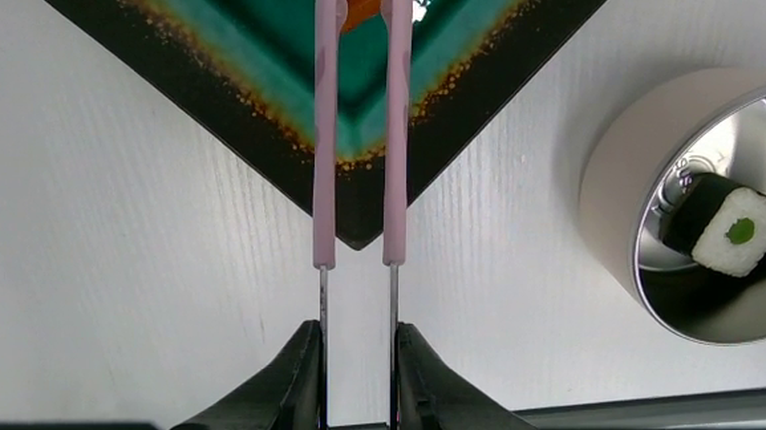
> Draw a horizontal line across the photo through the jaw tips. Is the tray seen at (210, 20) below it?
no
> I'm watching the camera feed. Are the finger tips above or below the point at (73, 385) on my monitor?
above
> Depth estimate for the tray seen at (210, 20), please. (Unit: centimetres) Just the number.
21.0
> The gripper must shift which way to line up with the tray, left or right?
left
